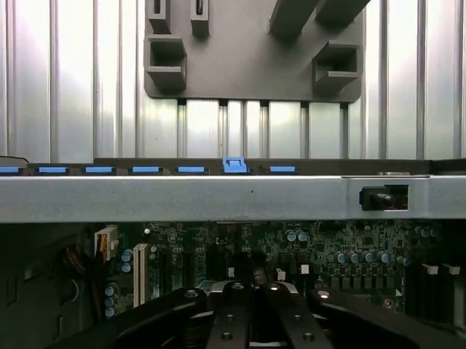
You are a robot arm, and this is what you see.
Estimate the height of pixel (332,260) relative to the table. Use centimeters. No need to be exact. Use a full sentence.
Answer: Relative to the table, the height of pixel (332,260) is 2 centimeters.
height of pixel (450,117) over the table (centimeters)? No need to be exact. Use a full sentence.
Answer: Measured up from the table, pixel (450,117) is at 0 centimeters.
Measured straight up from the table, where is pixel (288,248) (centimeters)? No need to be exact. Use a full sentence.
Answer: Pixel (288,248) is 2 centimeters above the table.
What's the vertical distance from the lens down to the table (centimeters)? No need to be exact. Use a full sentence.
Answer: The lens's height over the table is 28 centimeters.
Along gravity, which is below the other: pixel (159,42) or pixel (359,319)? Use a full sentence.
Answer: Of pixel (159,42) and pixel (359,319), pixel (159,42) is lower.
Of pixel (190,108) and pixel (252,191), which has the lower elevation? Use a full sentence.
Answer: Of pixel (190,108) and pixel (252,191), pixel (190,108) is lower.
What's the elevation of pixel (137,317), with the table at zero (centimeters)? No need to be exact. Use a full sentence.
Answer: Relative to the table, the height of pixel (137,317) is 19 centimeters.
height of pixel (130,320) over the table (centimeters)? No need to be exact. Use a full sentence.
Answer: Relative to the table, the height of pixel (130,320) is 19 centimeters.
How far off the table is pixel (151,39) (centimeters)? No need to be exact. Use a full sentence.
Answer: Measured up from the table, pixel (151,39) is at 4 centimeters.
